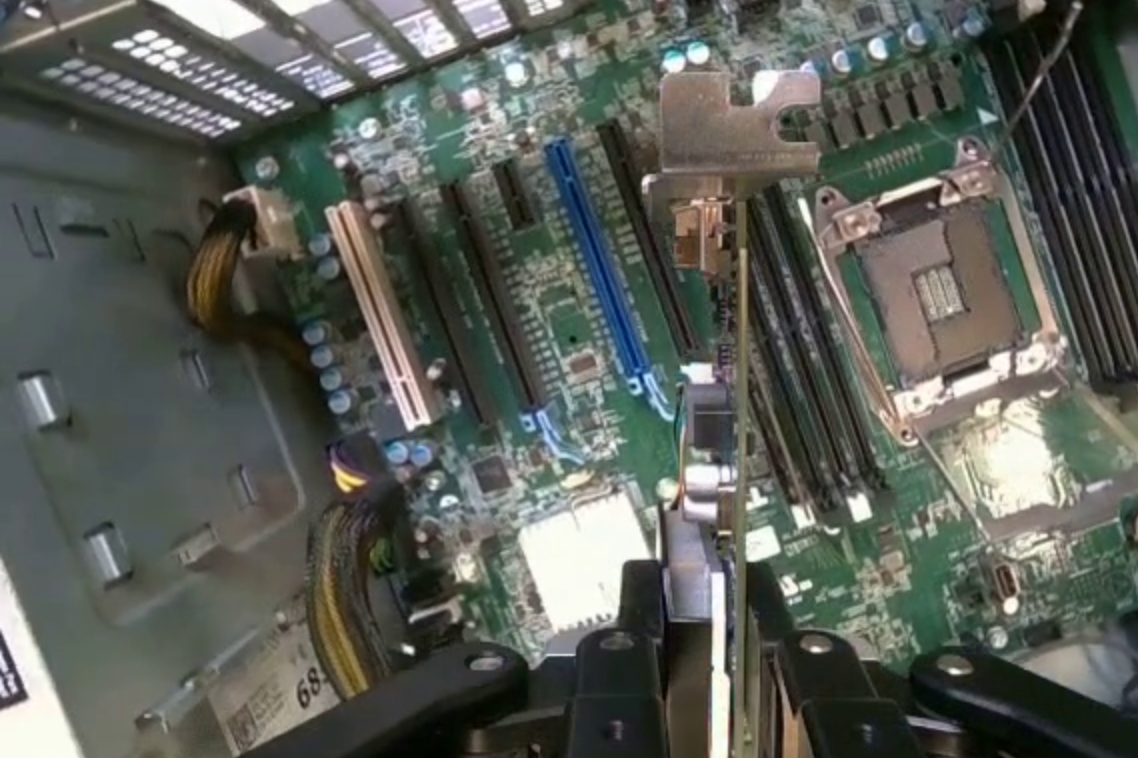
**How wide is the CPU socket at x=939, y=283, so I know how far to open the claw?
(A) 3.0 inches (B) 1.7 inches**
A

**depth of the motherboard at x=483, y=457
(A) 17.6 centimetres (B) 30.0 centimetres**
B

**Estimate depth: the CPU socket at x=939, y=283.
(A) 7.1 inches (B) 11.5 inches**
B

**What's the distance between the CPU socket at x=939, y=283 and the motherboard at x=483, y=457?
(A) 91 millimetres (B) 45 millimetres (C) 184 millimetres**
C

